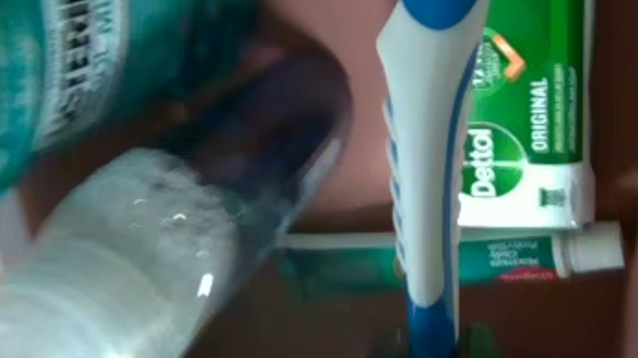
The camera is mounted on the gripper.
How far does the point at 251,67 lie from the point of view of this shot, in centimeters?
23.3 centimeters

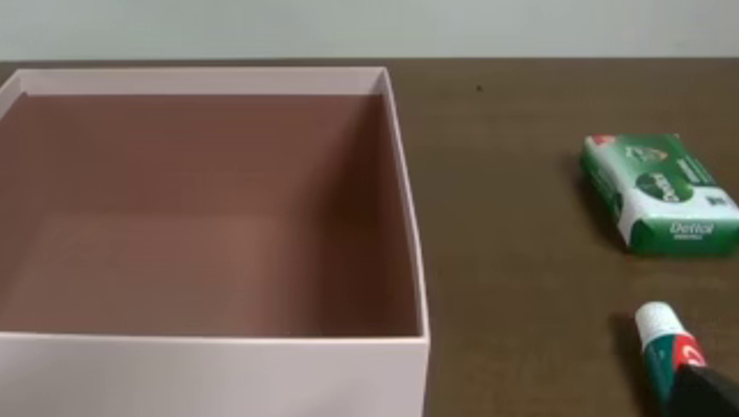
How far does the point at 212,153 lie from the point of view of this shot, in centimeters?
39.8 centimeters

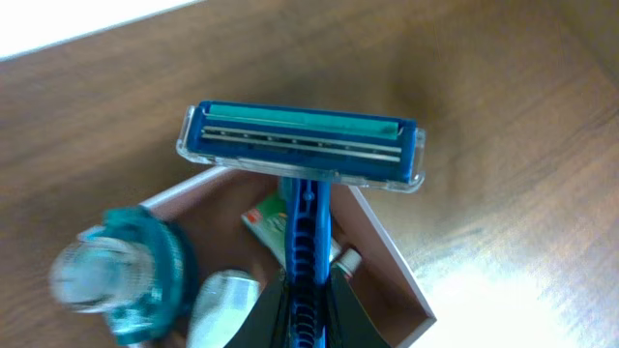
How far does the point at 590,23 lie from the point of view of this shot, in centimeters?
54.1 centimeters

